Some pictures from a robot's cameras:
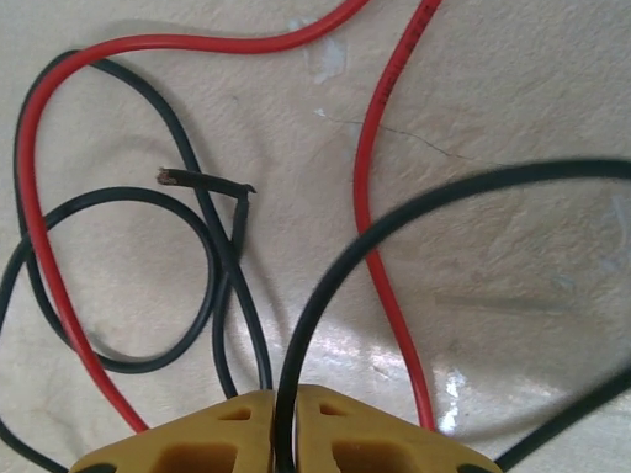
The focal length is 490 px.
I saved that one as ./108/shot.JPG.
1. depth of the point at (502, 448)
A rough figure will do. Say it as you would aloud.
One hundred nine millimetres.
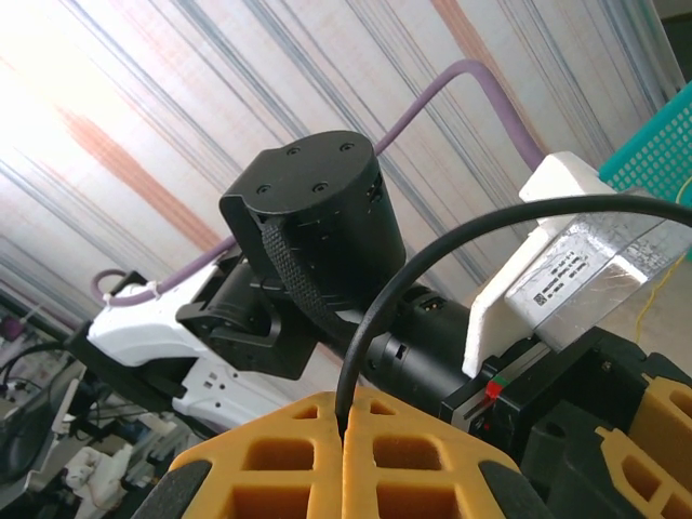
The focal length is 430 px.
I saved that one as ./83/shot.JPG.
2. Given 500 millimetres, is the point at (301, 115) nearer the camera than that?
No.
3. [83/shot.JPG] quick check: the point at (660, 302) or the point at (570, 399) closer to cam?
The point at (570, 399).
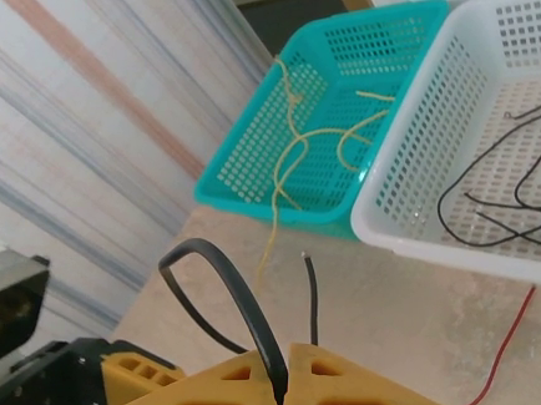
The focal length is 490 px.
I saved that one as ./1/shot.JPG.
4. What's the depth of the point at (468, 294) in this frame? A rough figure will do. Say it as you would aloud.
Four hundred eighty-two millimetres.
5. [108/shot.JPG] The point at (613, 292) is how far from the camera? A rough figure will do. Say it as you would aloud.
Ninety-five millimetres.
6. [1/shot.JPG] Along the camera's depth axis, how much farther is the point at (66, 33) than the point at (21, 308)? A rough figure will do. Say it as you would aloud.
Five hundred nine millimetres.
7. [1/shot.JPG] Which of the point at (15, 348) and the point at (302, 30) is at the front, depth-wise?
The point at (15, 348).
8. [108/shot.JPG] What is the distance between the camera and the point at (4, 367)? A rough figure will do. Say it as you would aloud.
One hundred sixty-two millimetres.
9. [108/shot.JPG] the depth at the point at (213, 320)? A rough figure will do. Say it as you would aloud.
One hundred twenty-five millimetres.
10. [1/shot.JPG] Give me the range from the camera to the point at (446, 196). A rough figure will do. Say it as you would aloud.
Five hundred fifty millimetres.
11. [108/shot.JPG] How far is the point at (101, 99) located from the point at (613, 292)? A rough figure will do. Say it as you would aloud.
One hundred twenty-four millimetres.
